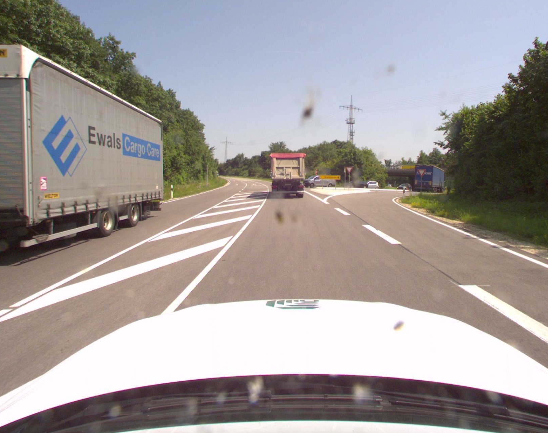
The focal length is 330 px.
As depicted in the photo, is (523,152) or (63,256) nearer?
(63,256)

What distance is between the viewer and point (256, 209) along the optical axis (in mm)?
16161

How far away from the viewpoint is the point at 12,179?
18.7 ft

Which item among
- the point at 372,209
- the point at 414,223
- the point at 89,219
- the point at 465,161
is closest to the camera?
the point at 89,219

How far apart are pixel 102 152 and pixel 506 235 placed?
1081 cm

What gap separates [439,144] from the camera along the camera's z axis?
27.2 meters

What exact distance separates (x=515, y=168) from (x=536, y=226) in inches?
353

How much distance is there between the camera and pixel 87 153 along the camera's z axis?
8.05 metres

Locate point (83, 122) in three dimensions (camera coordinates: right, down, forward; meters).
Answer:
(-4.54, -2.24, 7.79)

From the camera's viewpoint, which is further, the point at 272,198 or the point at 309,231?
the point at 272,198

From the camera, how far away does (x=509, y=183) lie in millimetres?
16037

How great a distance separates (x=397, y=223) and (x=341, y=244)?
13.7 ft

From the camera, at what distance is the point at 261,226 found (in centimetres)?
1039

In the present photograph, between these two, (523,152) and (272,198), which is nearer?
(523,152)

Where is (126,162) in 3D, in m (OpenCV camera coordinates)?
(-4.58, -1.69, 10.26)

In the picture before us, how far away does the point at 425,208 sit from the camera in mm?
17426

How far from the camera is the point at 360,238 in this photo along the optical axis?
8.21m

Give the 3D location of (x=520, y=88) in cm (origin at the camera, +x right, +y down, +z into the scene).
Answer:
(1186, -604, 1458)

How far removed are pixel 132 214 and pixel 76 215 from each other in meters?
1.98

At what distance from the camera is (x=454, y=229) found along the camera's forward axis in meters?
9.33

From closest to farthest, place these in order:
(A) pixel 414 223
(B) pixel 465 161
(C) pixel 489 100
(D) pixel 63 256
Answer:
(D) pixel 63 256, (A) pixel 414 223, (C) pixel 489 100, (B) pixel 465 161

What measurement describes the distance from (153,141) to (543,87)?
1597cm

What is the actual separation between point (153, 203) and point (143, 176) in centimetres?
270
